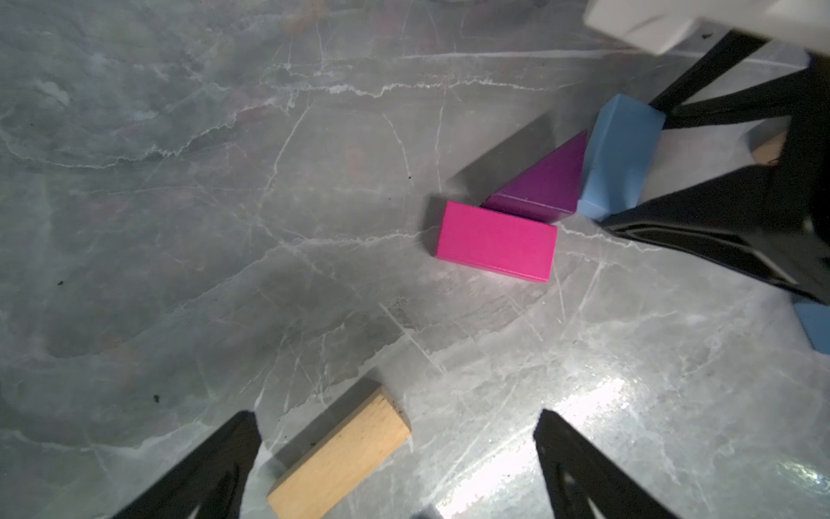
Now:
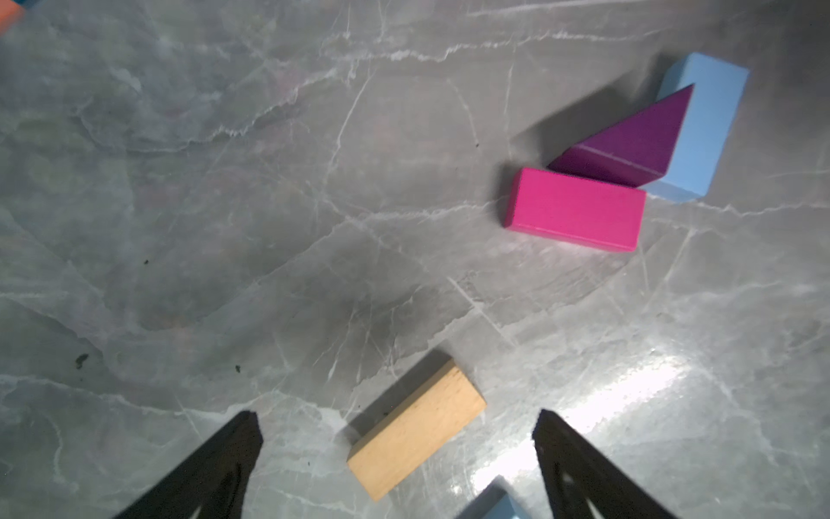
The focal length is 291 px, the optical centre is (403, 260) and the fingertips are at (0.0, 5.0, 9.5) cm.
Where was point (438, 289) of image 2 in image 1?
[369, 315]
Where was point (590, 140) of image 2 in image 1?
[509, 185]
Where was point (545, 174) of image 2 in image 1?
[468, 208]
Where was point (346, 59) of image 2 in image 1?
[286, 89]
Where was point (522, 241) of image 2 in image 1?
[451, 269]
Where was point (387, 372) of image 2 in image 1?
[316, 400]
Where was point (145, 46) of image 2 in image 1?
[76, 61]
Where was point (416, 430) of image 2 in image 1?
[340, 461]
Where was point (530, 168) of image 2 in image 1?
[454, 201]
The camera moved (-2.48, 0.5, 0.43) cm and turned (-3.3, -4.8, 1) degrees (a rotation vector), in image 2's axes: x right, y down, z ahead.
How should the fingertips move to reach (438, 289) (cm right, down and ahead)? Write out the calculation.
In image 1: (369, 315)
Lens distortion: small
Without the rotation = (369, 315) rotated by (3.3, 4.8, -1) degrees = (395, 298)
Parallax in x = 395 − 438 = -43 px
Pixels from centre = 395 − 403 = -8 px
Depth = (focal length × move right − pixels from centre × move ahead) ÷ parallax = (291 × (-2.48) − (-8) × 0.43) ÷ (-43) = (-721.68 − (-3.44)) ÷ (-43) = -718.24 ÷ (-43) = 16.7 cm
Right of the camera = (x − centre x) × depth ÷ focal length = (438 − 403) × 16.7 ÷ 291 = 2.0 cm
Down from the camera = (y − centre y) × depth ÷ focal length = (289 − 260) × 16.7 ÷ 291 = 1.7 cm
From the fingertips = (right, down, depth) − fingertips = (2.0, 1.7, 16.7) − (0.0, 5.0, 9.5) = (2.0, -3.3, 7.2) cm
Is that point where the fingertips would close? no
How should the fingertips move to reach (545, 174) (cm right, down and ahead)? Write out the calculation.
In image 1: (468, 208)
Lens distortion: small
Without the rotation = (468, 208) rotated by (3.3, 4.8, -1) degrees = (494, 188)
Parallax in x = 494 − 545 = -51 px
Pixels from centre = 494 − 403 = 91 px
Depth = (focal length × move right − pixels from centre × move ahead) ÷ parallax = (291 × (-2.48) − 91 × 0.43) ÷ (-51) = (-721.68 − 39.13) ÷ (-51) = -760.81 ÷ (-51) = 14.9 cm
Right of the camera ≈ 7.3 cm
Down from the camera ≈ -4.1 cm
From the fingertips = (right, down, depth) − fingertips = (7.3, -4.1, 14.9) − (0.0, 5.0, 9.5) = (7.3, -9.1, 5.4) cm
Is that point where the fingertips would close? no
